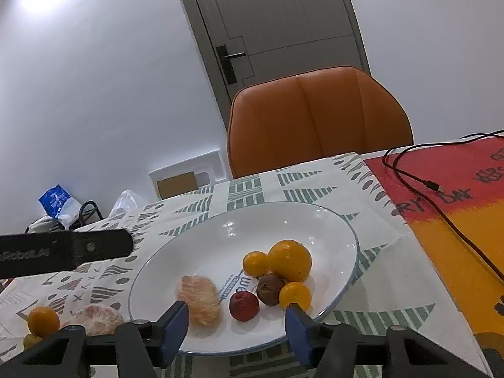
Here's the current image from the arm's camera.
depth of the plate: 0.33 m
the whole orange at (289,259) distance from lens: 0.25 m
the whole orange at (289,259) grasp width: 0.04 m
